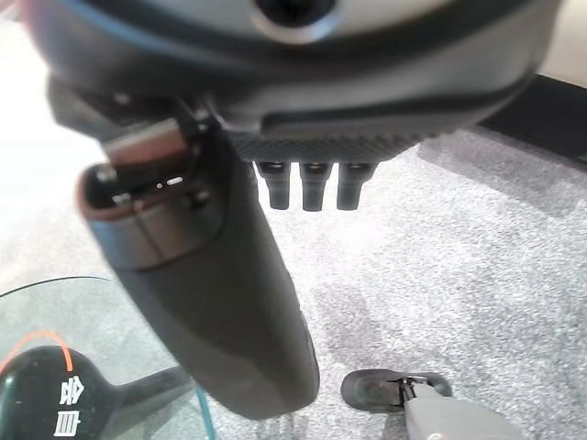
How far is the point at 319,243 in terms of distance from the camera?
0.652 metres

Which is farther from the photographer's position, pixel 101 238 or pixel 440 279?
pixel 440 279

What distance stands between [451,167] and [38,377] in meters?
0.810

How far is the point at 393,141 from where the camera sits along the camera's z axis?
0.074 metres

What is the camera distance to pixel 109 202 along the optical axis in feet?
0.197

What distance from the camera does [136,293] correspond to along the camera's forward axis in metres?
0.064

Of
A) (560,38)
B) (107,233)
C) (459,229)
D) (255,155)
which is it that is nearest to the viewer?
(107,233)

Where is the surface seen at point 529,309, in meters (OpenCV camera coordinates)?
(0.441, 0.150, 0.519)

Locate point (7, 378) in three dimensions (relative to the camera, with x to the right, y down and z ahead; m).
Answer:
(-0.304, 0.157, 0.283)

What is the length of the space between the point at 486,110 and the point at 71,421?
0.397 m

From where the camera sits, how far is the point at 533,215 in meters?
0.583

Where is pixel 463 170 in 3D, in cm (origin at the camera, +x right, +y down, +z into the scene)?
(40.1, -14.1, 65.7)

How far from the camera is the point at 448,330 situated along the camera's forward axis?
0.531m

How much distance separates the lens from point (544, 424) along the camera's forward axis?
450 mm

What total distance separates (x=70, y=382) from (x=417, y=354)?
531mm

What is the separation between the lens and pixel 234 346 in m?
0.076

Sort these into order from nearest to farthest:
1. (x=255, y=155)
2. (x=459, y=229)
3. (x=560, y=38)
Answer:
(x=255, y=155) → (x=560, y=38) → (x=459, y=229)

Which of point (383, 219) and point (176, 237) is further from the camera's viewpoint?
point (383, 219)

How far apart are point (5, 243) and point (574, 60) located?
1.420 meters

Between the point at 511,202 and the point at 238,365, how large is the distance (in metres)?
0.721

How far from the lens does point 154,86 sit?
0.158 ft

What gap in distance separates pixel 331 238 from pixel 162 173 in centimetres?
60.6
